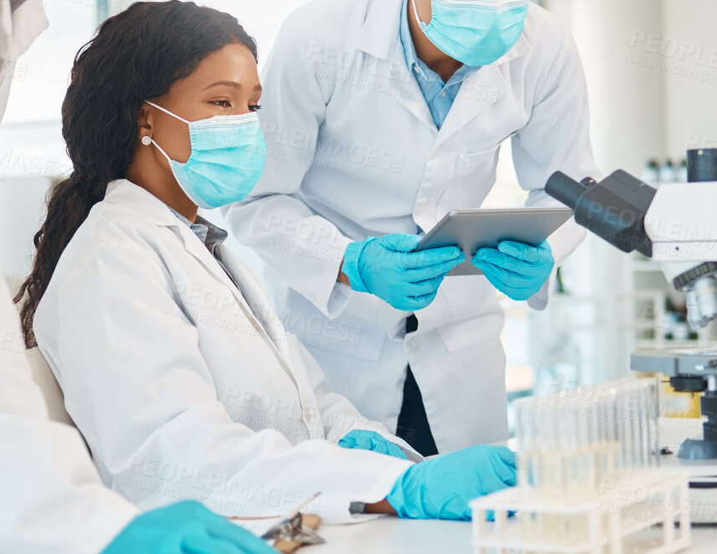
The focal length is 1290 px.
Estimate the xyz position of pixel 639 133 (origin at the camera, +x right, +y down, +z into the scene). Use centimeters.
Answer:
(140, -72, 655)

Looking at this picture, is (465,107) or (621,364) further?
(621,364)

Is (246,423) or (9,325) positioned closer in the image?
(9,325)

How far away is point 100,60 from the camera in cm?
181

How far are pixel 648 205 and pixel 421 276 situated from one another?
518mm

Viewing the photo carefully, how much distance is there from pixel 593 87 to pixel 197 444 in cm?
560

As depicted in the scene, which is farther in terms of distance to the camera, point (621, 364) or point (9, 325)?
point (621, 364)

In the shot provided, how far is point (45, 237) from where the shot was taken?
180cm

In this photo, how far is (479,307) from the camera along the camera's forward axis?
7.10 ft

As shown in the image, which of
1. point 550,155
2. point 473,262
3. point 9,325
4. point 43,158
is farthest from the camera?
point 43,158

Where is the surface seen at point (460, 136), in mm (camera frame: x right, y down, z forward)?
(166, -229, 2107)

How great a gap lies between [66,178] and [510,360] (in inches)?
193

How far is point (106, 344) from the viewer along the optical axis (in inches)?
57.5

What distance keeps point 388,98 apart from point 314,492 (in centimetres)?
89

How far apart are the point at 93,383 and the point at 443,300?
78 centimetres

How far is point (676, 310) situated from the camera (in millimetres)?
6192

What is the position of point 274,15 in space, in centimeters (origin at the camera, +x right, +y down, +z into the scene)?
(-36, -111, 538)

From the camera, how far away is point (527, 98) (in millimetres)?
2216

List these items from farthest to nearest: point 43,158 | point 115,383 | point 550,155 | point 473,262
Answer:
point 43,158
point 550,155
point 473,262
point 115,383

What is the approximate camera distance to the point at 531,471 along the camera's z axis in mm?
1097

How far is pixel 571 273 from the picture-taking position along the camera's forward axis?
7.22 m

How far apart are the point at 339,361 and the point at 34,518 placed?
45.7 inches

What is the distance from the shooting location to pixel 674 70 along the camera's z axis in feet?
22.0
